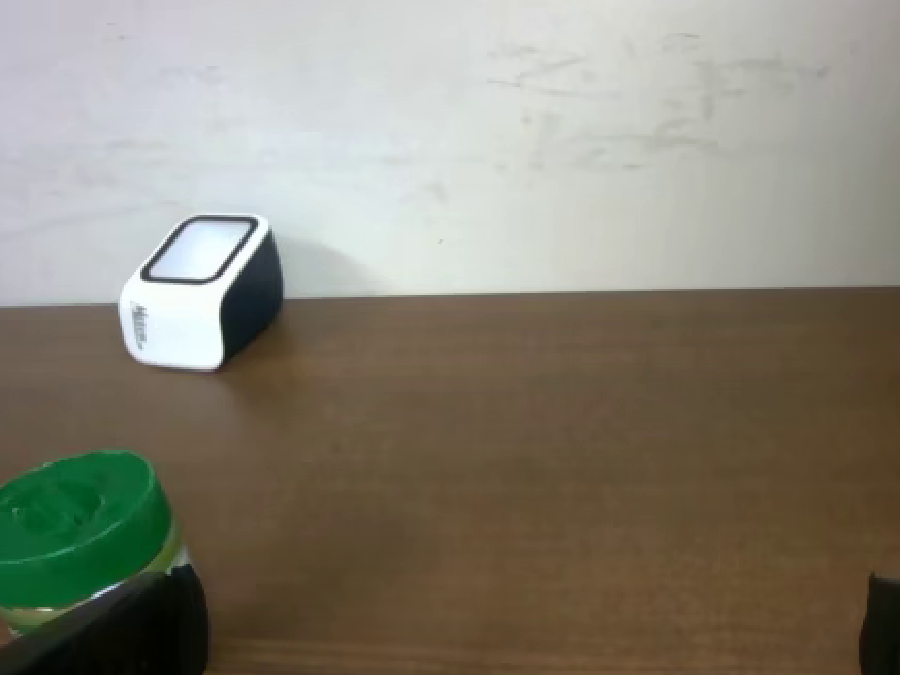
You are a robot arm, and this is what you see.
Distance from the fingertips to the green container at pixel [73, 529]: 8.7 inches.
